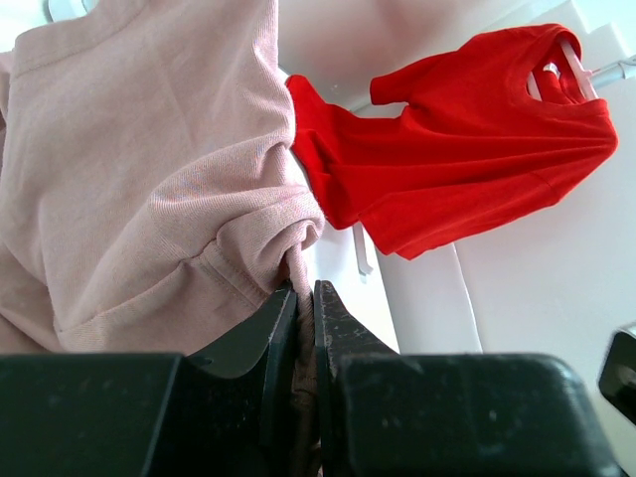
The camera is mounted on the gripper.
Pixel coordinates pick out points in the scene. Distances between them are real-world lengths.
I'd like to know the distance between point (188,147) and point (209,242). Reply in plain English. Straight line: 5.8 centimeters.
What depth would a depth sensor at the camera report for point (28,301)? Reply in plain English. Looks like 21.2 centimeters.
quick check: point (209,242) or point (508,303) closer to cam? Reply in plain English. Point (209,242) is in front.
Of the two, point (417,271) and point (87,65), which one is farther back? Reply in plain English. Point (417,271), it's more distant.
